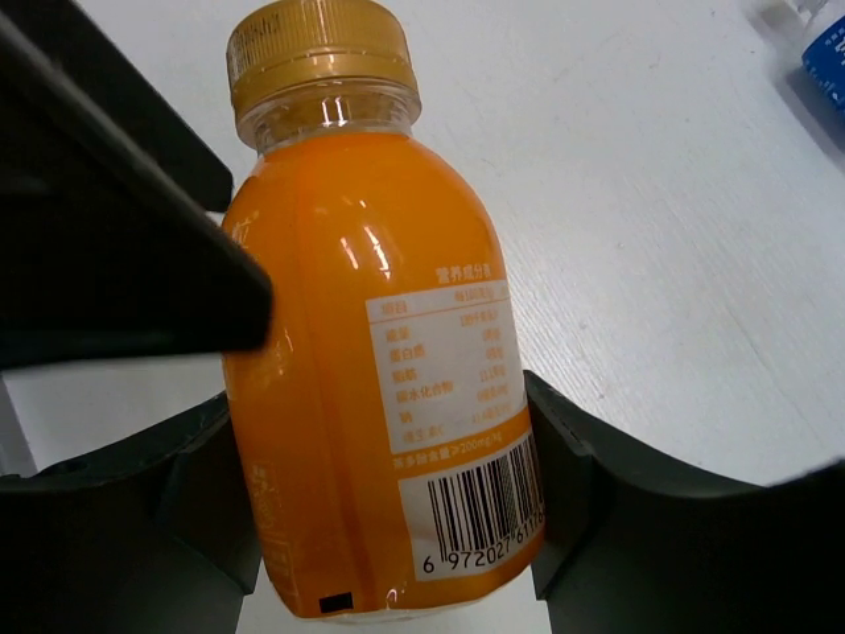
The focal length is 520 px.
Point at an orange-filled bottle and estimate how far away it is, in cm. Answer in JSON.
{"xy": [379, 412], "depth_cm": 8.8}
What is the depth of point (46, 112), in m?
0.062
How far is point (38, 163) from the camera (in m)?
0.066
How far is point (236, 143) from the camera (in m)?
0.324
